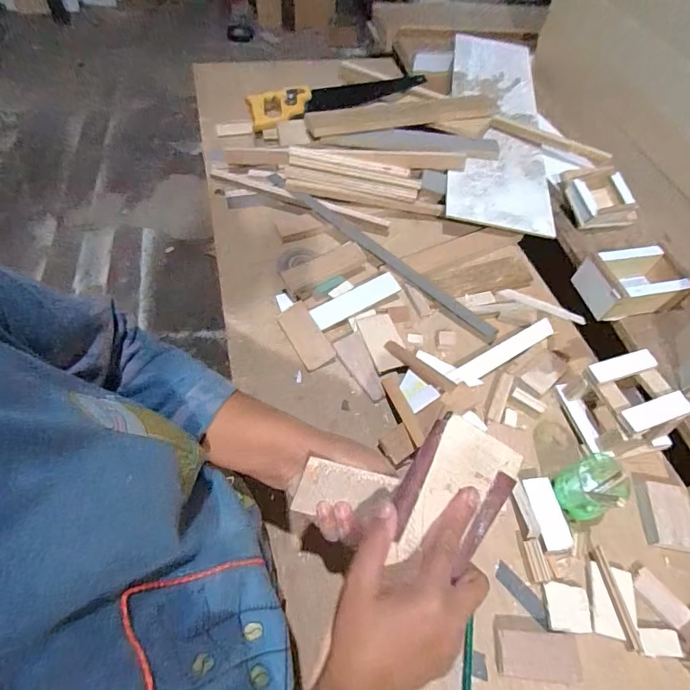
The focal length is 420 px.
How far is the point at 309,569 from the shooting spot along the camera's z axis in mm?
453

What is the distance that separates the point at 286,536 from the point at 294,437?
177 millimetres

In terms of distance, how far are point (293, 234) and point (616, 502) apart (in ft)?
1.93

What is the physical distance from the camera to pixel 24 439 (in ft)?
0.64

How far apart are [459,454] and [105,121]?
8.323ft

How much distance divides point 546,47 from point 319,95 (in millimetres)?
578

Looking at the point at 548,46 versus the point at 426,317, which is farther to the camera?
the point at 548,46

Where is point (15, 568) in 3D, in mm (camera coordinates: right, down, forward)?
(-134, 91, 171)

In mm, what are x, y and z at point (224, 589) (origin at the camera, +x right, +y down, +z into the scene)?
(-81, 165, 286)

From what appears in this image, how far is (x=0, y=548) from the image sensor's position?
6.66 inches

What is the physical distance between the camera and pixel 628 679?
41.3 cm

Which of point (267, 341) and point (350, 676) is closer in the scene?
point (350, 676)

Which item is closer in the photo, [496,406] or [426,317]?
[496,406]

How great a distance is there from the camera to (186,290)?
1.68m

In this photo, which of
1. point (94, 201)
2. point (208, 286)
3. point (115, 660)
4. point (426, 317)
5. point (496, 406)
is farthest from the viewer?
point (94, 201)

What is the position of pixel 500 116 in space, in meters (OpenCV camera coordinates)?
(0.318, -0.468, 0.866)

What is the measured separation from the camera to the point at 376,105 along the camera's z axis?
2.746 ft

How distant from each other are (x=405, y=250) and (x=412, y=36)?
744 millimetres

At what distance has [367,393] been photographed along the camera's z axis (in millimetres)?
575

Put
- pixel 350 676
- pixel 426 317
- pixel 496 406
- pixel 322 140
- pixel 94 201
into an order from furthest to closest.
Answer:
pixel 94 201, pixel 322 140, pixel 426 317, pixel 496 406, pixel 350 676

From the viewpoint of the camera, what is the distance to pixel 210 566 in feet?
0.95

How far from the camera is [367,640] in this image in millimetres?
284

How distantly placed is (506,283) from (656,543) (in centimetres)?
39.8
